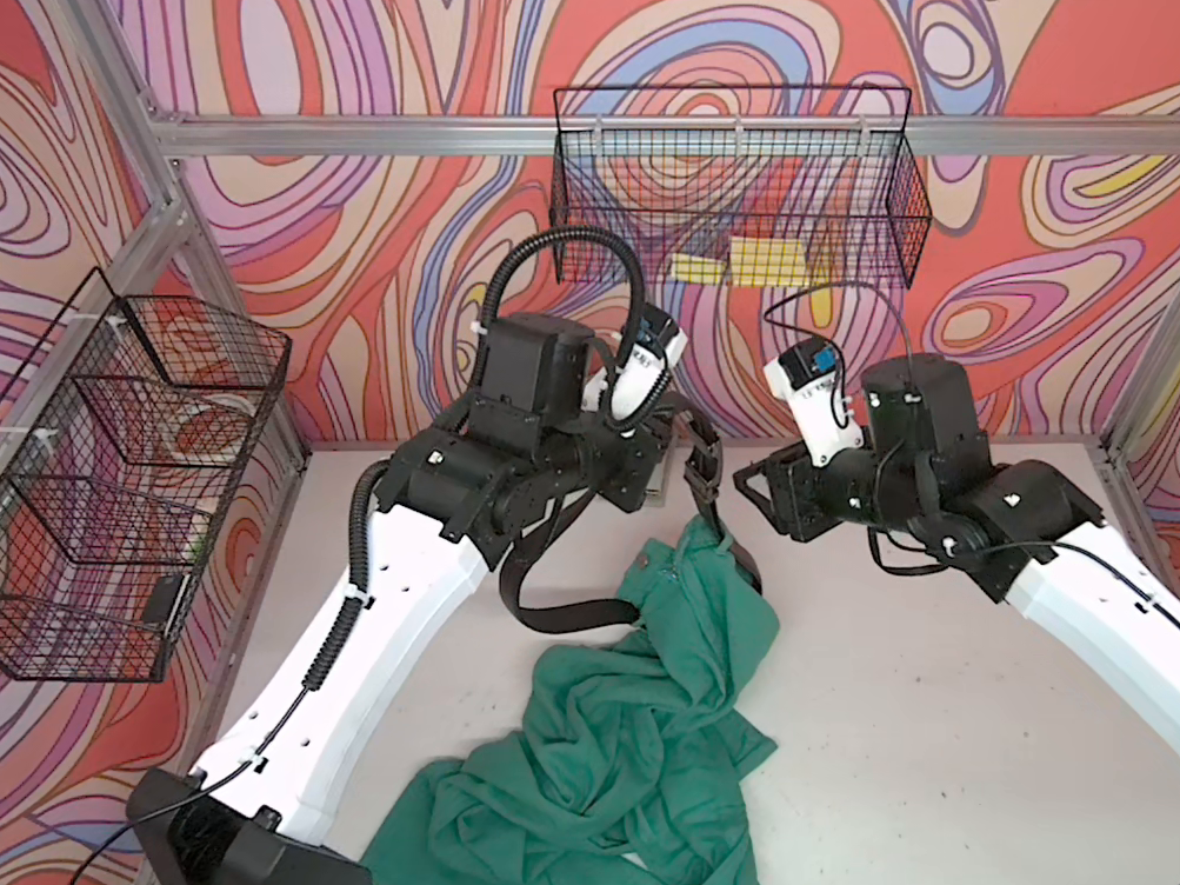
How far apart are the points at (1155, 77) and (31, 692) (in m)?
1.250
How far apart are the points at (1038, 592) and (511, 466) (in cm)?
32.2
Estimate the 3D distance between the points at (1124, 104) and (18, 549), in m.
1.140
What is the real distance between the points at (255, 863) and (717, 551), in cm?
54.2
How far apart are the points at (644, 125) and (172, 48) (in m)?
0.472
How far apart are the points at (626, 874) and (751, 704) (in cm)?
22.5
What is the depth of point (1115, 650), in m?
0.492
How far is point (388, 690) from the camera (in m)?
0.475
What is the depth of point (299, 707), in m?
0.443
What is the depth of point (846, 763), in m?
0.927
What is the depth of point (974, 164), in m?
0.975
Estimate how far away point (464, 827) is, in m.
0.835
